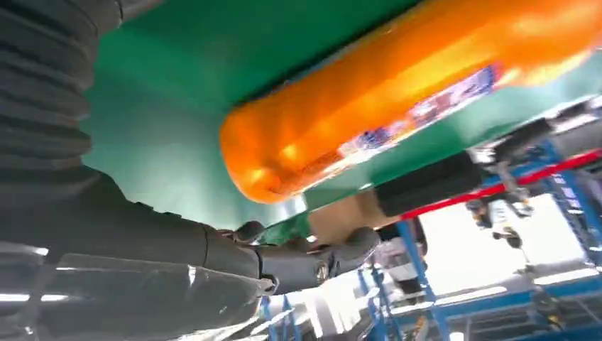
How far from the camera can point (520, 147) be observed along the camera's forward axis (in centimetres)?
71.4

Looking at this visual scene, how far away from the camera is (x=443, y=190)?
73.8 cm

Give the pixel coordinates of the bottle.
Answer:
(370, 121)
